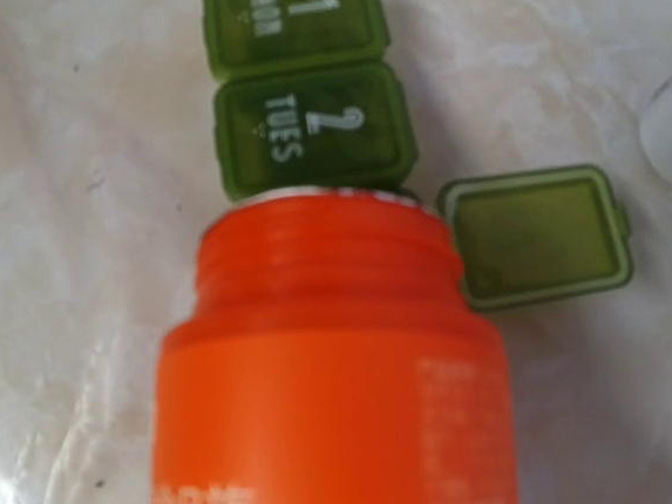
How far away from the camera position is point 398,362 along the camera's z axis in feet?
0.210

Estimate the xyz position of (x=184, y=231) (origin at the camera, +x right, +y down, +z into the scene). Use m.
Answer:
(-0.037, -0.005, 0.142)

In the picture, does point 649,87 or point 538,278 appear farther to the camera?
point 649,87

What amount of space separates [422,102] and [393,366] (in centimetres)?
10.3

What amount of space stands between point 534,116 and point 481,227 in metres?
0.046

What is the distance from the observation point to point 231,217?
8.0 cm

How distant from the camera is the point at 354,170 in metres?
0.121

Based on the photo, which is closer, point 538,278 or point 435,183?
point 538,278

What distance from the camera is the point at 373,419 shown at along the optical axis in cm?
6.1

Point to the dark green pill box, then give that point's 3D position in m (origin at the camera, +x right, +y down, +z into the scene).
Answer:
(298, 79), at (-0.008, -0.037, 0.126)

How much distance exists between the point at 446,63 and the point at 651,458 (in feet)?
0.370

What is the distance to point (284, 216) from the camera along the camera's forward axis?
7.7 cm

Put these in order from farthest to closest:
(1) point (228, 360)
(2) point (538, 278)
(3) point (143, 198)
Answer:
(3) point (143, 198), (2) point (538, 278), (1) point (228, 360)

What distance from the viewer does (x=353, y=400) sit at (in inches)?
2.43

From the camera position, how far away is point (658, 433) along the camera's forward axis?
0.131m

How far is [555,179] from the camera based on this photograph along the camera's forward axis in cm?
12.7

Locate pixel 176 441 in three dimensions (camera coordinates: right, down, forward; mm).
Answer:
(-19, 22, 68)

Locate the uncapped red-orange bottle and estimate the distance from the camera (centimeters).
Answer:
(333, 373), 6.3 centimeters

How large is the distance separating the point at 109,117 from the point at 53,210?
0.093ft
